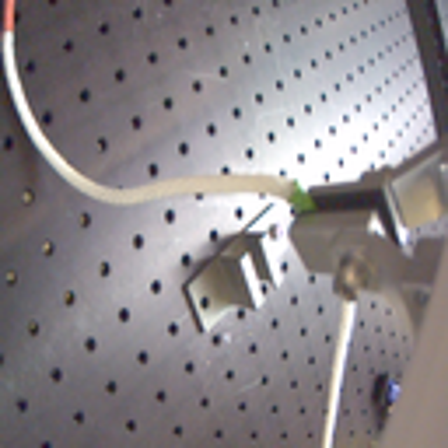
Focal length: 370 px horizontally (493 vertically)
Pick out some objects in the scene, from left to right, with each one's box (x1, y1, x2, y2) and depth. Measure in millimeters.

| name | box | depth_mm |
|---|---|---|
| metal bracket | [186, 203, 294, 332] | 230 |
| small blue object | [385, 378, 402, 406] | 370 |

